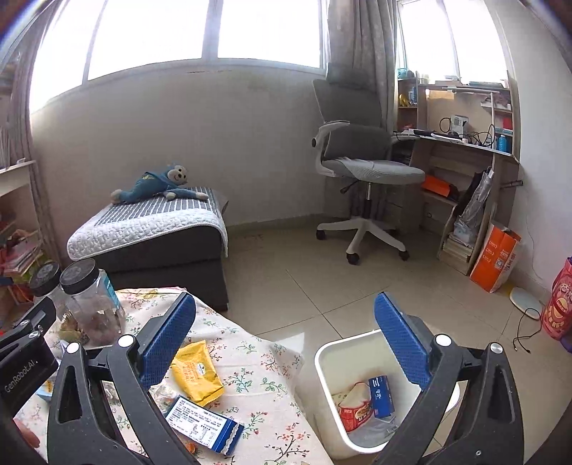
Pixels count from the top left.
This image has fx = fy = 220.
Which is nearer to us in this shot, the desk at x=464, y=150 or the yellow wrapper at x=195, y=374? The yellow wrapper is closer.
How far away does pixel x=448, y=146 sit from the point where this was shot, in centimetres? About 112.0 cm from the camera.
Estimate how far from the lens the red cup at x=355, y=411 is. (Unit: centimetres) I'd say 35.2 cm.
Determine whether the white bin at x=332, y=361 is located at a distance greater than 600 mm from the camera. No
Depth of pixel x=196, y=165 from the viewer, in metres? Approximately 1.086 m.
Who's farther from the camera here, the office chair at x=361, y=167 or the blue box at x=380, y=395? I think the office chair.
